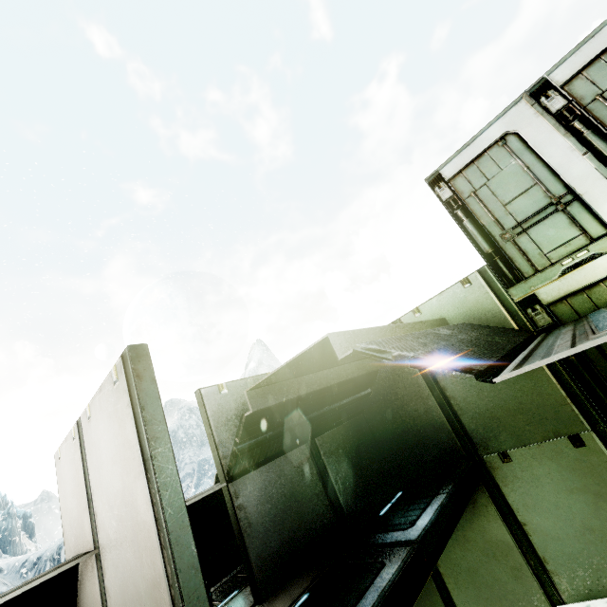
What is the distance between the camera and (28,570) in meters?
20.8

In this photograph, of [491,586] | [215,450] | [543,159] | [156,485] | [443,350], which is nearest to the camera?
[156,485]

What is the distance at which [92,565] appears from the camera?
10.2ft

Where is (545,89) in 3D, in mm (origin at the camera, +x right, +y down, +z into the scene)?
(3602, -3179, 4512)

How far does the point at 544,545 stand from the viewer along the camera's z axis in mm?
4535

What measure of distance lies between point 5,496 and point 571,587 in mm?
52944

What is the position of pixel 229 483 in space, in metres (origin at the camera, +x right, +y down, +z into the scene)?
(-0.99, 2.41, 4.07)

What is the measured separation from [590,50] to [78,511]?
881cm

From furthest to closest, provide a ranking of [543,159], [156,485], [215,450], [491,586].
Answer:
[491,586]
[543,159]
[215,450]
[156,485]

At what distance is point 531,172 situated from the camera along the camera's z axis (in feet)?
15.2

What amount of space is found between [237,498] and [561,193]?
6240 millimetres

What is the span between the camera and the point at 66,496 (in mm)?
3904

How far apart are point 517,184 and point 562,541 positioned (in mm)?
5329

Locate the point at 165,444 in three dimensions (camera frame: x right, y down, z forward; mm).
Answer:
(-1000, 1021, 2199)

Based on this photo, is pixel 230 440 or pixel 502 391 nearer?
pixel 230 440

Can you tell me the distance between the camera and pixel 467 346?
2.89 meters

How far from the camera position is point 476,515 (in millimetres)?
5141

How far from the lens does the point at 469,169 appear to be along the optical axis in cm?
520

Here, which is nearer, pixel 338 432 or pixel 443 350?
pixel 443 350

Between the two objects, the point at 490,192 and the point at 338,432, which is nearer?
the point at 490,192

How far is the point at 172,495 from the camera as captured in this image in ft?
6.75

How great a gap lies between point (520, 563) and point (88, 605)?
233 inches

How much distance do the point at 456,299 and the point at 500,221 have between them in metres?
1.41
